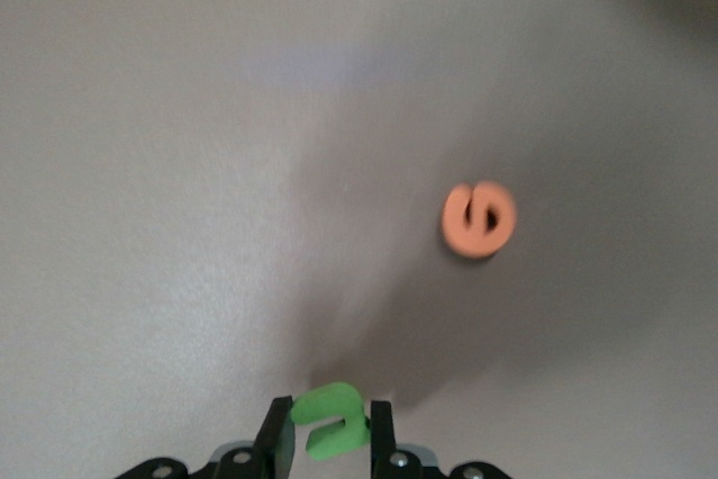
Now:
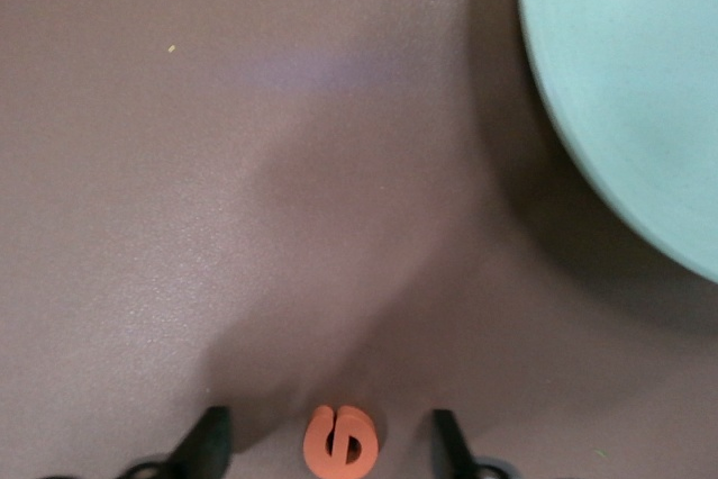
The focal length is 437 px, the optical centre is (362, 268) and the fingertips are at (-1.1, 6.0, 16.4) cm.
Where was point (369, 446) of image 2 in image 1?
[508, 211]
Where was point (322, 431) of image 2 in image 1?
[459, 207]
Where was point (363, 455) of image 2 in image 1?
[503, 220]
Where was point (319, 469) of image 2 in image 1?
[462, 241]
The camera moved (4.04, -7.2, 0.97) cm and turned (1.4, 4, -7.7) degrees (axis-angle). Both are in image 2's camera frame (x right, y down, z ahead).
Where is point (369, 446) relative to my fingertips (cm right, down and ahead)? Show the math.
Same point in image 1: (508, 211)
Lens distortion: small
Corrected for the turn = (508, 211) rotated by (-1.4, -4, 7.7) degrees = (480, 240)
Shift in y = 240 - 446 = -206 px
Pixels from centre = 240 - 268 = -28 px
Depth = (focal length × move down - pixels from centre × move ahead) / shift = (437 × (-7.2) - (-28) × 0.97) / (-206) = (-3146.4 - (-27.16)) / (-206) = -3119.24 / (-206) = 15.1 cm
Right of the camera = (x - centre x) × depth / focal length = (369 - 362) × 15.1 / 437 = 0.2 cm
Down from the camera = (y - centre y) × depth / focal length = (446 - 268) × 15.1 / 437 = 6.2 cm
Offset = (right, down, depth) - fingertips = (0.2, 6.2, 15.1) - (-1.1, 6.0, 16.4) = (1.3, 0.2, -1.3) cm
Between the fingers? yes
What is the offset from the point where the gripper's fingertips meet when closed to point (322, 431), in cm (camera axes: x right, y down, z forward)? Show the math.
Same point in image 1: (459, 207)
Lens distortion: small
Corrected for the turn = (459, 207) rotated by (-1.4, -4, 7.7) degrees = (434, 230)
Shift in y = 230 - 431 = -201 px
Pixels from centre = 230 - 268 = -38 px
Depth = (focal length × move down - pixels from centre × move ahead) / shift = (437 × (-7.2) - (-38) × 0.97) / (-201) = (-3146.4 - (-36.86)) / (-201) = -3109.54 / (-201) = 15.5 cm
Right of the camera = (x - centre x) × depth / focal length = (322 - 362) × 15.5 / 437 = -1.4 cm
Down from the camera = (y - centre y) × depth / focal length = (431 - 268) × 15.5 / 437 = 5.8 cm
Offset = (right, down, depth) - fingertips = (-1.4, 5.8, 15.5) - (-1.1, 6.0, 16.4) = (-0.3, -0.2, -0.9) cm
Between the fingers? yes
